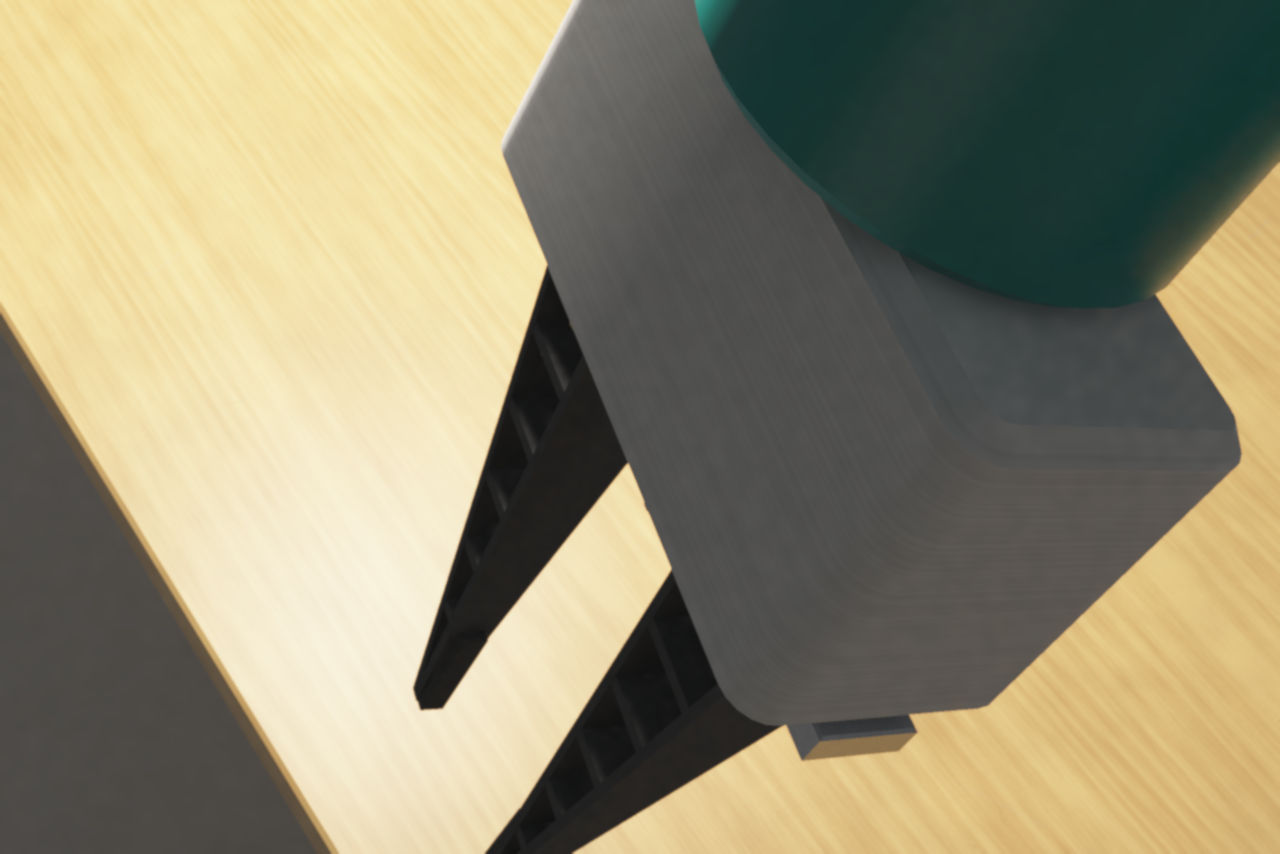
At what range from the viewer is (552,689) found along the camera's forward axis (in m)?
0.680

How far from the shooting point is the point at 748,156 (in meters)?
0.224

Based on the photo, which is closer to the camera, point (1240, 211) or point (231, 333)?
point (231, 333)

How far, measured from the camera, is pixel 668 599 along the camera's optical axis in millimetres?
263

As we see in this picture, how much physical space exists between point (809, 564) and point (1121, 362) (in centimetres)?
4.4

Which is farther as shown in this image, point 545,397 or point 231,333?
point 231,333

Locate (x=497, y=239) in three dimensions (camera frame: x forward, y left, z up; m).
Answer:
(0.804, 0.064, 0.084)

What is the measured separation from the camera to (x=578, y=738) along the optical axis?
289 millimetres

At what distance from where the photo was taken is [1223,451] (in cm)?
21.1

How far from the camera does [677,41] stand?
0.238 metres

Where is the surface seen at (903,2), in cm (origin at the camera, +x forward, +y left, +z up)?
(18.6, -2.8, 4.4)

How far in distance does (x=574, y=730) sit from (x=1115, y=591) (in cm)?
49.2

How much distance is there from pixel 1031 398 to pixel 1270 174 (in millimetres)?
752

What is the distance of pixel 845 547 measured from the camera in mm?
206

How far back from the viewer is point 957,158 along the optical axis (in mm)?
192

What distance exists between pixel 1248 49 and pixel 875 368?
2.04 inches

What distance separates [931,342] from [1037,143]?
25 millimetres

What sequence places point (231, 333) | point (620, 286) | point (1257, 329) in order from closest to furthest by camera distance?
1. point (620, 286)
2. point (231, 333)
3. point (1257, 329)

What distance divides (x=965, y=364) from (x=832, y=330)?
19 mm

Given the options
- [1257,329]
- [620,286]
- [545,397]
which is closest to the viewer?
[620,286]

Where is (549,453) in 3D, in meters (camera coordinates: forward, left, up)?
(0.298, 0.015, -0.004)

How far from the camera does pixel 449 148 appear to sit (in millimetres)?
832
